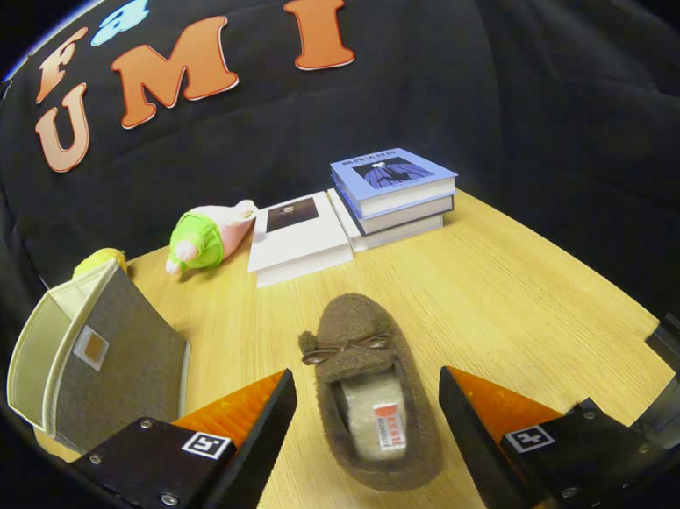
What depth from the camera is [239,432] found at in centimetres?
8.1

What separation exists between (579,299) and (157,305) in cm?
66.0

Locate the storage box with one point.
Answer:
(94, 357)

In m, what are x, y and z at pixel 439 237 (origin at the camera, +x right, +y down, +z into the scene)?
(0.154, -0.030, 0.430)

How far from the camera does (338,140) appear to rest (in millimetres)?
746

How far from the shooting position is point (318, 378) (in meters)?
0.189

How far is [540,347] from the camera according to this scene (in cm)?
22.5

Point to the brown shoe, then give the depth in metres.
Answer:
(370, 392), 0.187 metres

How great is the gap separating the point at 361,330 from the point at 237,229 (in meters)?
0.383

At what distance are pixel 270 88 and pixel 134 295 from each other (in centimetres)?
66.0

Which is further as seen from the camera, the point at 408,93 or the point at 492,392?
the point at 408,93

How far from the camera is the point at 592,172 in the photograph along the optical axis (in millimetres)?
480

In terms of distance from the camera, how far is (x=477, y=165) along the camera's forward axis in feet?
2.568

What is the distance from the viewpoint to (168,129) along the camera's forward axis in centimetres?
60.4

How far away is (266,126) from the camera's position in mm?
679

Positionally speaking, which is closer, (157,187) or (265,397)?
(265,397)

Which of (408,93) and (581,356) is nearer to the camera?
(581,356)

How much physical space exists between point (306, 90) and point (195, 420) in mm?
804

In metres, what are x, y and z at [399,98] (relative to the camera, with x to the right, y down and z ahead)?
(0.161, -0.519, 0.703)
